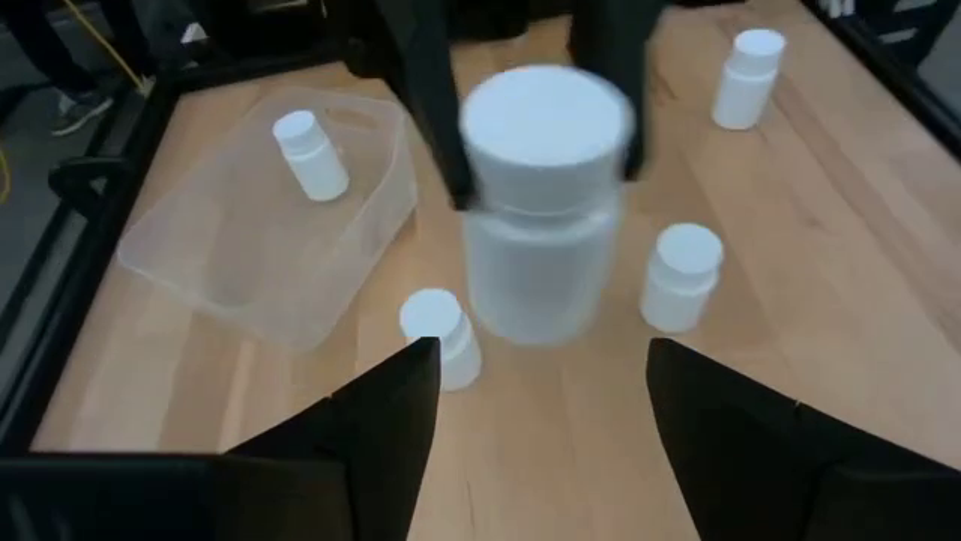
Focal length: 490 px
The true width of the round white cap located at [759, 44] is 35 mm.
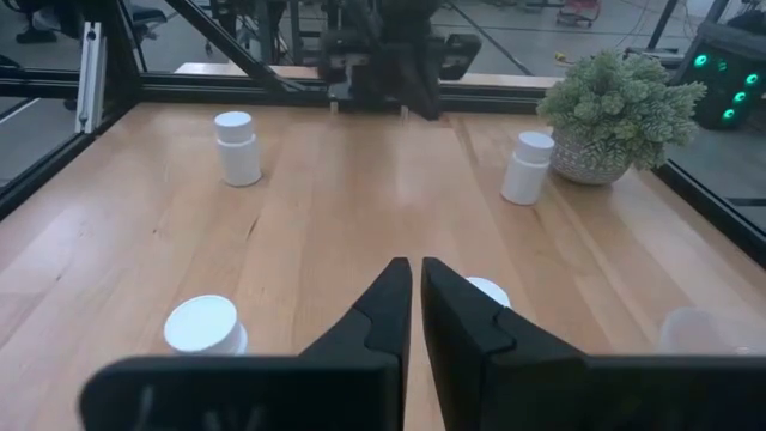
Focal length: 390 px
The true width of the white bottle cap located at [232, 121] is 33 mm.
